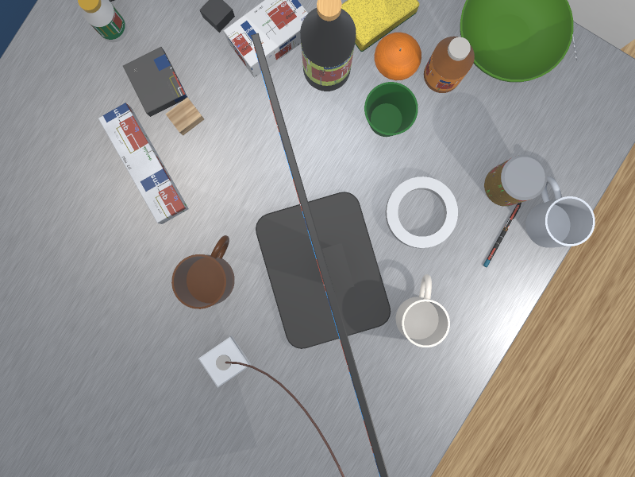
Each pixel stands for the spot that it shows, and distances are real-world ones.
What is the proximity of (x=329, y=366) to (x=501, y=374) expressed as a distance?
3.432 ft

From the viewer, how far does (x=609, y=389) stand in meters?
2.122

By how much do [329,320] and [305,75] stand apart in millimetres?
385

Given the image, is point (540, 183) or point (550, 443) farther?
point (550, 443)

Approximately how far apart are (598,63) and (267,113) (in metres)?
0.534

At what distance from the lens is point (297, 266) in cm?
121.0

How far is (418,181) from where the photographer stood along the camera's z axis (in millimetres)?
1200

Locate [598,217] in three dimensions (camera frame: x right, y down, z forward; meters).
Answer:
(0.781, -0.058, 2.138)

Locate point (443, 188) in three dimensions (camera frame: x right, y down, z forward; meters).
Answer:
(0.196, -0.077, 1.199)

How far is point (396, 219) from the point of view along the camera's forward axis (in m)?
1.198

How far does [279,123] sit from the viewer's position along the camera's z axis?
77.6 centimetres

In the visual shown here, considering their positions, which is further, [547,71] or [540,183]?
[547,71]

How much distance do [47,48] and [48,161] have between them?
7.13 inches

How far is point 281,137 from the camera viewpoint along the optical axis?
77.6cm

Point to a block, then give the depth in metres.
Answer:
[185,116], 1.197 metres

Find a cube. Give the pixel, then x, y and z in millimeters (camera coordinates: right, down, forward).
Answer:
(217,13), at (-155, -348, 1197)

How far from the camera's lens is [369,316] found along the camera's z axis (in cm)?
120.7

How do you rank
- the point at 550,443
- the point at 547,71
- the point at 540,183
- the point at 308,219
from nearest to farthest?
the point at 308,219
the point at 540,183
the point at 547,71
the point at 550,443

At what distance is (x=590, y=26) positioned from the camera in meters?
1.796
